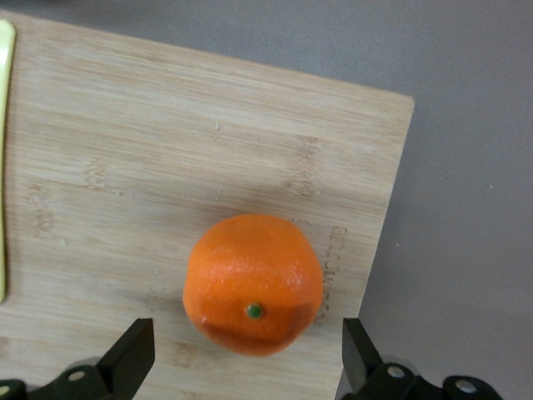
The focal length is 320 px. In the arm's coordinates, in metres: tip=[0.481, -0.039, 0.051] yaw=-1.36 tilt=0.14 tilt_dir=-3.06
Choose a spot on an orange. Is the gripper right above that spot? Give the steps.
Orange: at (252, 279)
Spot straight below the gripper: (248, 325)
Error right in the picture ≈ 0.003 m
Error up in the picture ≈ 0.030 m
Picture right, in the arm's axes = (cos(yaw), sin(yaw)) = (cos(-1.36), sin(-1.36)) = (0.209, -0.978)
Picture up, in the arm's axes = (-sin(yaw), cos(yaw)) = (0.978, 0.209)
Move = error right × picture right + error up × picture up = 0.003 × (0.209, -0.978) + 0.030 × (0.978, 0.209) = (0.030, 0.003) m
New position = tip + move = (0.481, -0.039) + (0.030, 0.003) = (0.511, -0.036) m
Distance to move = √(0.030² + 0.003²) = 0.030 m
Lined up (within 0.02 m)? 0.030 ≥ 0.02, so no
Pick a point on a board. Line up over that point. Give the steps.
Board: at (125, 167)
Spot straight below the gripper: (248, 325)
Error right in the picture ≈ -0.076 m
Error up in the picture ≈ 0.077 m
Picture right, in the arm's axes = (cos(yaw), sin(yaw)) = (cos(-1.36), sin(-1.36)) = (0.209, -0.978)
Picture up, in the arm's axes = (-sin(yaw), cos(yaw)) = (0.978, 0.209)
Move = error right × picture right + error up × picture up = -0.076 × (0.209, -0.978) + 0.077 × (0.978, 0.209) = (0.059, 0.090) m
New position = tip + move = (0.481, -0.039) + (0.059, 0.090) = (0.540, 0.051) m
Distance to move = √(0.059² + 0.090²) = 0.108 m
Already lined up (within 0.02 m)? 0.108 ≥ 0.02, so no
